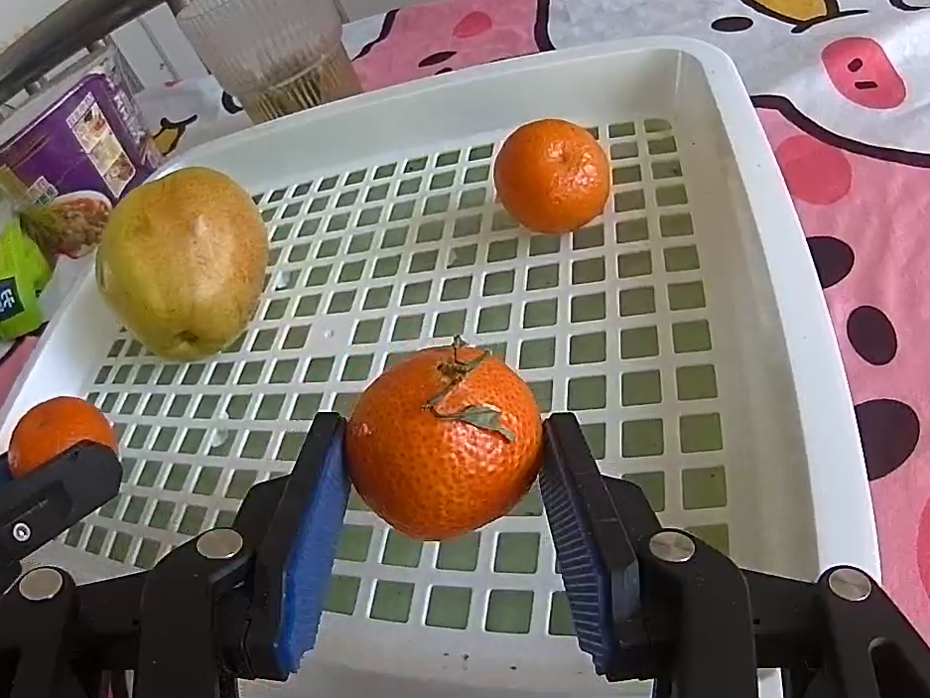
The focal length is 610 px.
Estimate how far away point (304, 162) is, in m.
0.30
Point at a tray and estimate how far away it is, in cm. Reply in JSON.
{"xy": [783, 207], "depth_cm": 15.3}
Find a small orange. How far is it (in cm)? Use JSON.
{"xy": [553, 174], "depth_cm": 19.0}
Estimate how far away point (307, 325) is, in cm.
22.8
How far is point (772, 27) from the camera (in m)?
0.28
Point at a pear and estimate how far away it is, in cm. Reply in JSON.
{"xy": [183, 276], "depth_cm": 20.0}
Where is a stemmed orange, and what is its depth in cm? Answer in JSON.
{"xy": [444, 455], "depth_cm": 9.9}
